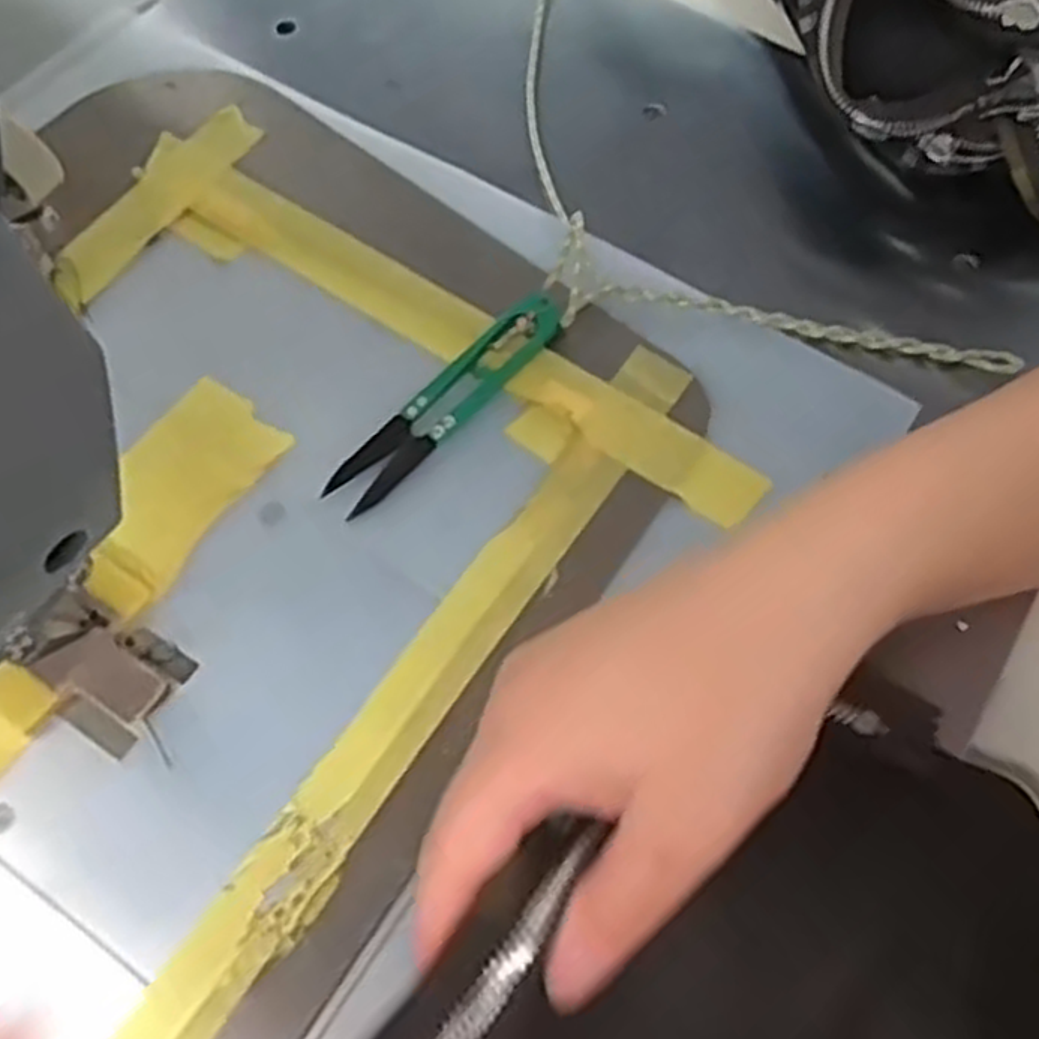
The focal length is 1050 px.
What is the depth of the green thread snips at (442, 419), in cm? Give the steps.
Edges: (328, 495), (549, 289)
True size ≈ 10.9 cm
Size in the image = √((549 − 328)² + (495 − 289)²) = 302 px
Distance = focal length × true size ÷ size in the image = 1050 × 10.9 ÷ 302 = 37.9 cm
